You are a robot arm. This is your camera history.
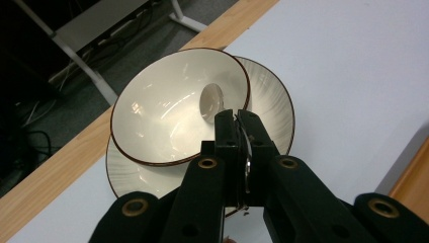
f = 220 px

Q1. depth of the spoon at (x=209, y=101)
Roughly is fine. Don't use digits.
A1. Twenty centimetres.

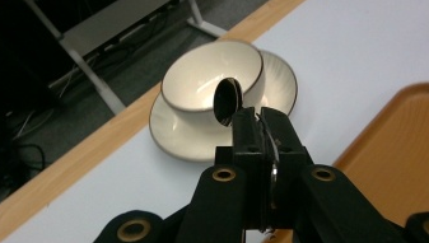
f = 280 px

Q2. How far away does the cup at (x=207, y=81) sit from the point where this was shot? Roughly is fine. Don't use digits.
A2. Thirty-four centimetres.

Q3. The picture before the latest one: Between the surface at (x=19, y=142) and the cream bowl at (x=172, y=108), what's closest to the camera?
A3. The cream bowl at (x=172, y=108).

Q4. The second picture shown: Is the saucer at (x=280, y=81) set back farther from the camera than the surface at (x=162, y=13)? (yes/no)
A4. No.

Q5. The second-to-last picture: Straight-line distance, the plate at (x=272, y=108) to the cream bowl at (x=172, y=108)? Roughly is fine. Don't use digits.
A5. Ten centimetres.

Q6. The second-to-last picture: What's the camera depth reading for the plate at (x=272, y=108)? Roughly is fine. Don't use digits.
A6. Twenty centimetres.

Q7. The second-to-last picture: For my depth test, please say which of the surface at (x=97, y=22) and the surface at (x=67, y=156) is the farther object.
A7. The surface at (x=97, y=22).

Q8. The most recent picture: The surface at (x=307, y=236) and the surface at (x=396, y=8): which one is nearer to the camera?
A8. The surface at (x=307, y=236).

